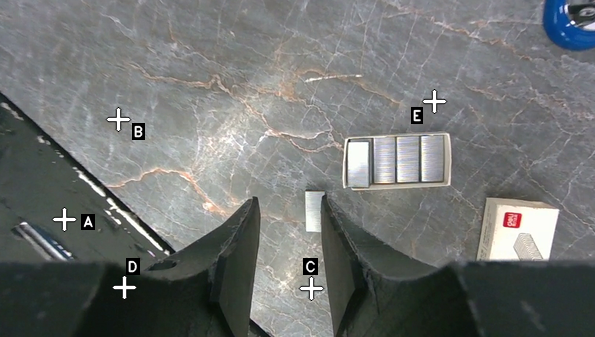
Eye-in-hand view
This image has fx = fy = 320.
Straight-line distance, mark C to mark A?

approximately 187mm

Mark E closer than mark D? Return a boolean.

false

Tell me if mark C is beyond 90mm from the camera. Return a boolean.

true

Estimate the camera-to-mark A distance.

approximately 228mm

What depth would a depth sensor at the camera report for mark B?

approximately 212mm

